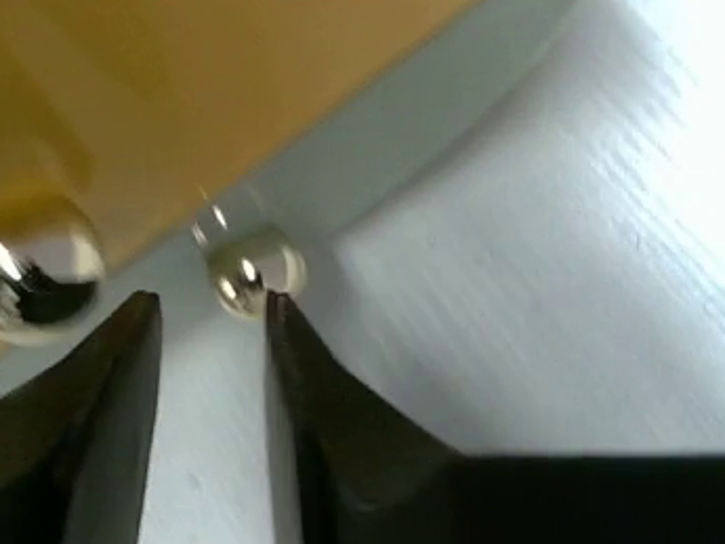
### i need the depth for the surface at (x=599, y=255)
It's about 8.8 inches away.

### Which one is deeper in the image, the bigger gold knob at (x=19, y=267) or the small gold knob at (x=251, y=274)?
My answer is the small gold knob.

### distance from camera to the surface at (x=412, y=225)?
Depth: 9.4 inches.

### What's the depth to the surface at (x=24, y=85)?
It's roughly 4.1 inches from the lens.

### How far into the scene is the surface at (x=509, y=421), counting from the camera?
9.1 inches or so.

### distance from camera to the surface at (x=562, y=437)?
The depth is 8.9 inches.

### How much distance separates the camera from the surface at (x=26, y=412)?
The surface at (x=26, y=412) sits about 3.4 inches away.

### How far away from the viewer does the surface at (x=499, y=177) sit?
Roughly 9.1 inches from the viewpoint.

